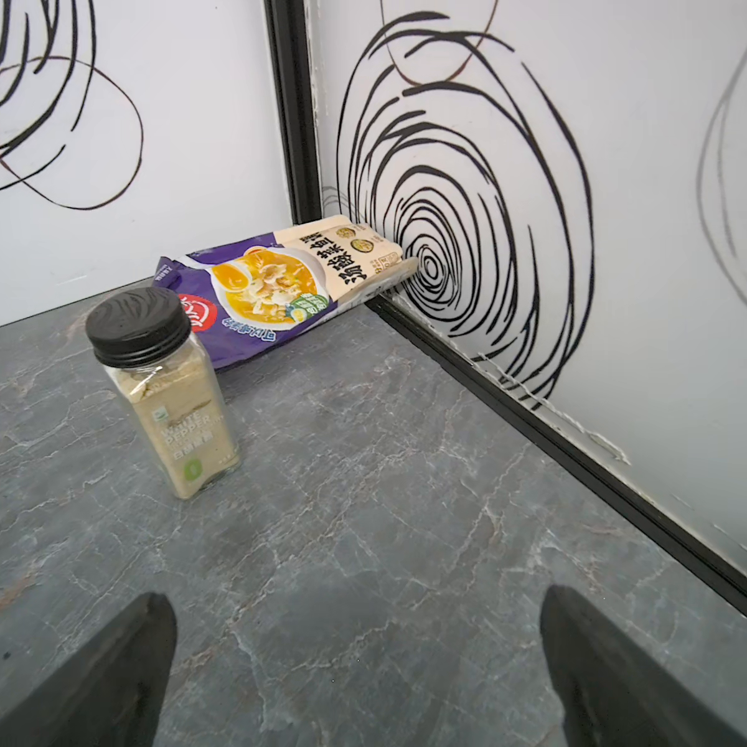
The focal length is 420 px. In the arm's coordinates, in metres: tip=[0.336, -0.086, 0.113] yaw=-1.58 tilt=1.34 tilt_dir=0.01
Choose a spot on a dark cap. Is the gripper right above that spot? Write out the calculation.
Dark cap: pixel (139, 327)
Going straight down, the gripper lands at: (372, 733)
Gap right in the image ≈ -0.093 m
Gap up in the image ≈ 0.113 m
Image right, in the arm's axes = (cos(yaw), sin(yaw)) = (cos(-1.58), sin(-1.58)) = (-0.009, -1.000)
Image up, in the arm's axes = (-sin(yaw), cos(yaw)) = (1.000, -0.009)
Move = gap right · image right + gap up · image up = -0.093 · (-0.009, -1.000) + 0.113 · (1.000, -0.009) = (0.114, 0.092) m
New position = tip + move = (0.336, -0.086) + (0.114, 0.092) = (0.450, 0.006) m
Distance to move = √(0.114² + 0.092²) = 0.146 m
Lined up (within 0.02 m)? 0.146 ≥ 0.02, so no
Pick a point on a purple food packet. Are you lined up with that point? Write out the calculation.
Purple food packet: pixel (282, 277)
Going straight down, the gripper lands at: (372, 733)
Gap right in the image ≈ -0.070 m
Gap up in the image ≈ 0.303 m
Image right, in the arm's axes = (cos(yaw), sin(yaw)) = (cos(-1.58), sin(-1.58)) = (-0.009, -1.000)
Image up, in the arm's axes = (-sin(yaw), cos(yaw)) = (1.000, -0.009)
Move = gap right · image right + gap up · image up = -0.070 · (-0.009, -1.000) + 0.303 · (1.000, -0.009) = (0.304, 0.067) m
New position = tip + move = (0.336, -0.086) + (0.304, 0.067) = (0.640, -0.019) m
Distance to move = √(0.304² + 0.067²) = 0.311 m
Lined up (within 0.02 m)? 0.311 ≥ 0.02, so no
